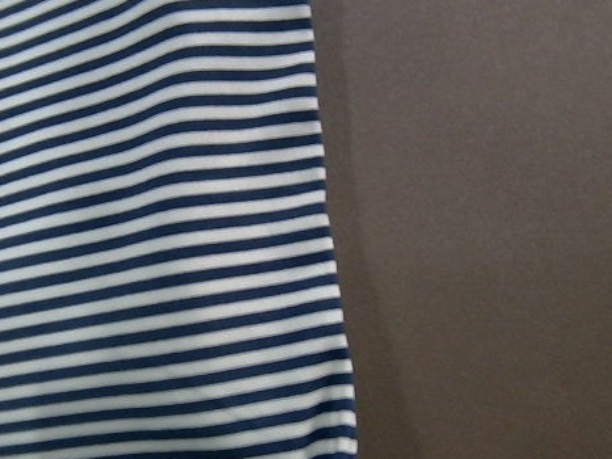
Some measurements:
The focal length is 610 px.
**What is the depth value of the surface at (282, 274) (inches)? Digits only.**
6.1

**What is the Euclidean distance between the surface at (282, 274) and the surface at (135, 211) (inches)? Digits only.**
1.7

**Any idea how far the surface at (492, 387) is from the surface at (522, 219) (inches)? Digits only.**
1.7

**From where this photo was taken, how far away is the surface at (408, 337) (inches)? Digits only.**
6.2

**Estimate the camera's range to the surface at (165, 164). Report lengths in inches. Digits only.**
6.3

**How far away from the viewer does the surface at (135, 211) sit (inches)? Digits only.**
6.4

